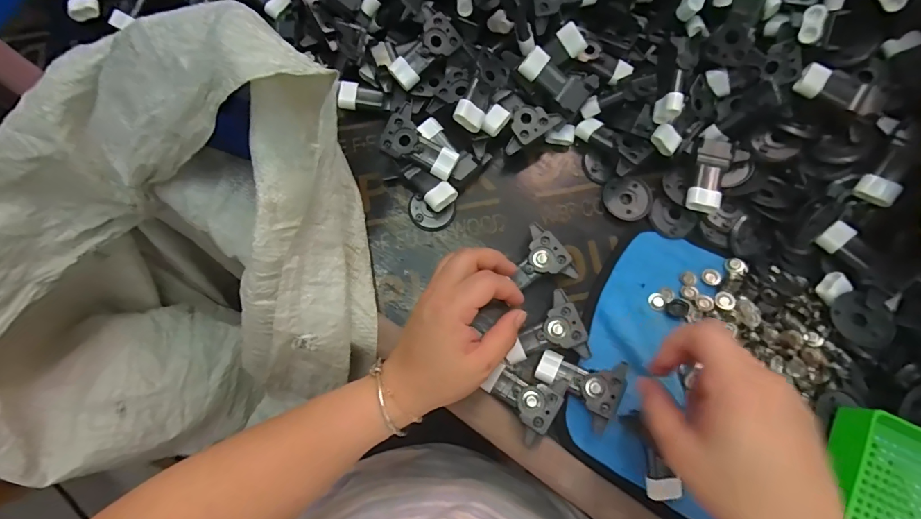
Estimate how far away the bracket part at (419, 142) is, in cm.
36.2
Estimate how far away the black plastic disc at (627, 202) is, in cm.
38.0
